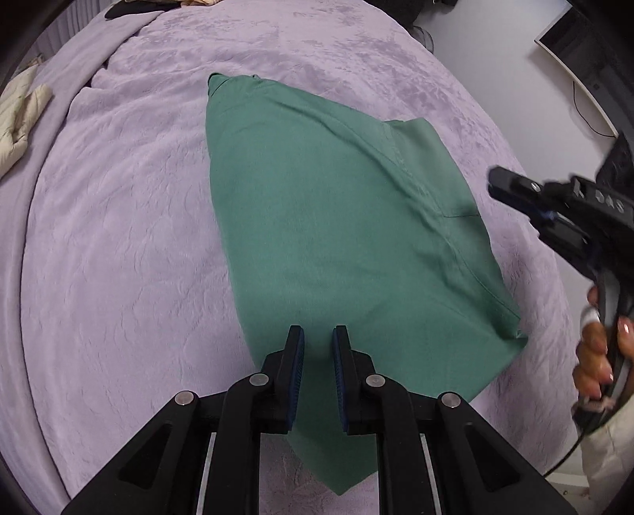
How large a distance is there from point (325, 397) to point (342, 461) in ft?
0.162

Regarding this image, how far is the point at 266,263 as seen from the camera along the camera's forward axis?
14.6 cm

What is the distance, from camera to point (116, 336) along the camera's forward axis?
4.90 inches

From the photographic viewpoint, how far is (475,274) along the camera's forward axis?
7.05 inches

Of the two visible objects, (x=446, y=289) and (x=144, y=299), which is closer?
(x=144, y=299)

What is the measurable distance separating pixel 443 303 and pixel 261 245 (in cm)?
14.0

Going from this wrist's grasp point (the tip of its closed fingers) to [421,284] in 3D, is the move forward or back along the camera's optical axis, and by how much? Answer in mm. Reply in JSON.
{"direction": "forward", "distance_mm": 37}

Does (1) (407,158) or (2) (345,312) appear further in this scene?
(1) (407,158)

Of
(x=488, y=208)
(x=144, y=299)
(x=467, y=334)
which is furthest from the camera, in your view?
(x=488, y=208)

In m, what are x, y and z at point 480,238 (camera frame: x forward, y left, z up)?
(0.195, -0.154, 0.029)

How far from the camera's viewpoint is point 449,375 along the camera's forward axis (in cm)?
15.3

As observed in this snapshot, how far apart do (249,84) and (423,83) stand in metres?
0.308

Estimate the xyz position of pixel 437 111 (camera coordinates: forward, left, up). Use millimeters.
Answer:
(282, -180, 242)

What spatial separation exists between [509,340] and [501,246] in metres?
0.124

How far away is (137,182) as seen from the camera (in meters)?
0.157

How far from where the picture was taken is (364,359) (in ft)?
0.306

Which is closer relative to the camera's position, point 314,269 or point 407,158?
point 314,269

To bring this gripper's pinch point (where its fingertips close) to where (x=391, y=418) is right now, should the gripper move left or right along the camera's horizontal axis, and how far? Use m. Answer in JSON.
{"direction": "right", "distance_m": 0.021}

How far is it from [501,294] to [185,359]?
264 millimetres

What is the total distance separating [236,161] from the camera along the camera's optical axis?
0.520 feet

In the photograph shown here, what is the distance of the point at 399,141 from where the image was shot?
0.673ft

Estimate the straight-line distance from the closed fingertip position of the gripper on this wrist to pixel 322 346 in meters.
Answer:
0.013

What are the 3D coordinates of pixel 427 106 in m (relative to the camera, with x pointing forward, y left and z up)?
(0.285, -0.165, 0.249)

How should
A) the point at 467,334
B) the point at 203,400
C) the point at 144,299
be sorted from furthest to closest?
the point at 467,334, the point at 144,299, the point at 203,400

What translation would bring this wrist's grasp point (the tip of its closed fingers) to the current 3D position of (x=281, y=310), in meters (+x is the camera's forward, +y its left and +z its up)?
(0.010, 0.023, 0.010)

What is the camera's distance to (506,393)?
18.6 cm

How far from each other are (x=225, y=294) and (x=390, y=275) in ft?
0.372
